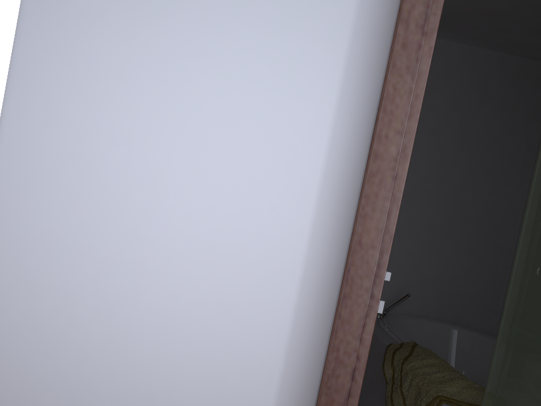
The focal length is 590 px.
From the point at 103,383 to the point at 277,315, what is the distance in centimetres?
38

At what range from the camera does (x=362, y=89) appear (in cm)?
121

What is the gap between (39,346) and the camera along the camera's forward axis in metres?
1.18

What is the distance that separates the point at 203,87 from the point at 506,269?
3.49 metres

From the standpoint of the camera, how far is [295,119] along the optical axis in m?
1.20

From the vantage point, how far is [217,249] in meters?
1.21

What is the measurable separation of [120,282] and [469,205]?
10.9 feet

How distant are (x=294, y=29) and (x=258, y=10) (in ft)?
0.27

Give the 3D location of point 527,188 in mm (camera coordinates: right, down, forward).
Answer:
(1749, -102, 4085)

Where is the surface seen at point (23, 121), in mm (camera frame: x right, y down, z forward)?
(-488, -162, 1140)

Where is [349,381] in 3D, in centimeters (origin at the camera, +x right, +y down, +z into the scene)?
(16, 36, 121)

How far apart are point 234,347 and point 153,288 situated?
208mm

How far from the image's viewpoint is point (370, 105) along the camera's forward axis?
1.22 metres

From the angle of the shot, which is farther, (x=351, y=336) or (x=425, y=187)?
(x=425, y=187)

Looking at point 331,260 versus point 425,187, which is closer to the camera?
point 331,260

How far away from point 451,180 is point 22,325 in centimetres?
335

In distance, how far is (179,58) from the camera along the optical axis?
1166 millimetres

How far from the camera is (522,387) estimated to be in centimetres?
208

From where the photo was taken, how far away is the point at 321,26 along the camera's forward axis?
3.92ft

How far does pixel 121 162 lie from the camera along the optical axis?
117 cm

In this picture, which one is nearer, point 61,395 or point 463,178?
point 61,395
